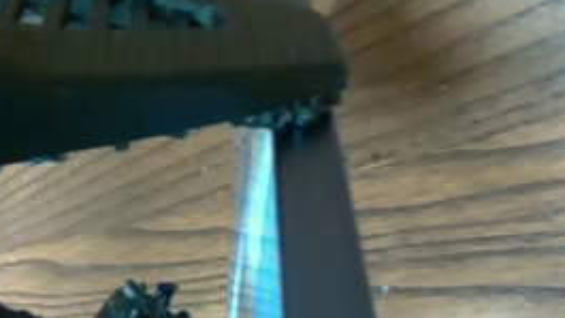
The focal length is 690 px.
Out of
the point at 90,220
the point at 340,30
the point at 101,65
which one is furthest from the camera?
the point at 90,220

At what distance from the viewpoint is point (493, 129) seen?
0.182 metres

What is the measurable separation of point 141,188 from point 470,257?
0.130 meters

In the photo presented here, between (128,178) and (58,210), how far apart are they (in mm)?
51

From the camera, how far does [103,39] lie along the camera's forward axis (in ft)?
0.221

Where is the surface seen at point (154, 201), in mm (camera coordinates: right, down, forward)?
(-48, 16, 263)

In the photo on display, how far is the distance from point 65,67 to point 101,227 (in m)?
0.232

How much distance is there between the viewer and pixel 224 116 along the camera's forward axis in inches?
2.92

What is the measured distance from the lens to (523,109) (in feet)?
0.579

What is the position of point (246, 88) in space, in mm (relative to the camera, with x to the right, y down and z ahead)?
(-4, -8, 74)

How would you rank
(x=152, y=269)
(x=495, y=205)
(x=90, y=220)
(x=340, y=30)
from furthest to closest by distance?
(x=90, y=220)
(x=152, y=269)
(x=340, y=30)
(x=495, y=205)

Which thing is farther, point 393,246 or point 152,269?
point 152,269

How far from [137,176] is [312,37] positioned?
0.194 m

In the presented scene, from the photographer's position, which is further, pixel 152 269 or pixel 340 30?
pixel 152 269

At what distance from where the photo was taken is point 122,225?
276mm

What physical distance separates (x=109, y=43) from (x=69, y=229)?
24.6 cm

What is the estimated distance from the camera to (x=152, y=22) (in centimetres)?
8.3

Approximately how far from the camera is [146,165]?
265 mm

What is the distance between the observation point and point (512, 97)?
0.583ft

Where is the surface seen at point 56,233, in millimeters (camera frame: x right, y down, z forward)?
(-99, 32, 304)

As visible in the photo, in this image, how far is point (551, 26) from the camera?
17.0cm

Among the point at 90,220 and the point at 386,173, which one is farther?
the point at 90,220
